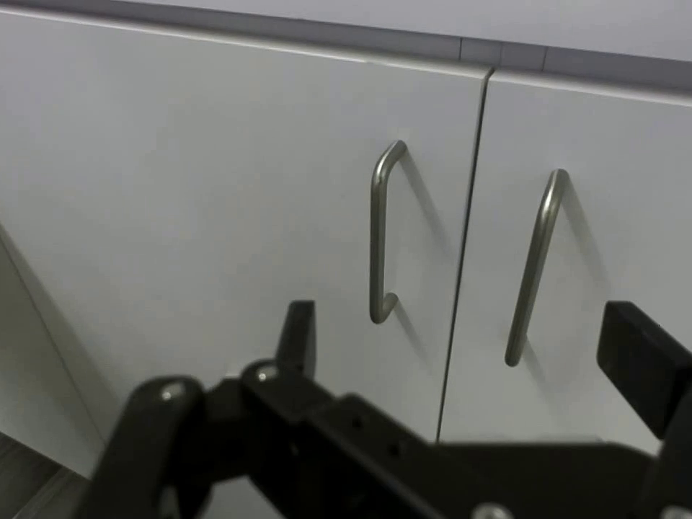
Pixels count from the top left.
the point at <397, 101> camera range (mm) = 265
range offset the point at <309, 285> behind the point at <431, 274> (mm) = 56
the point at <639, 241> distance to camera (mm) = 254
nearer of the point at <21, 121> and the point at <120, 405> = point at <21, 121>
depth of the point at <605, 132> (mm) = 230
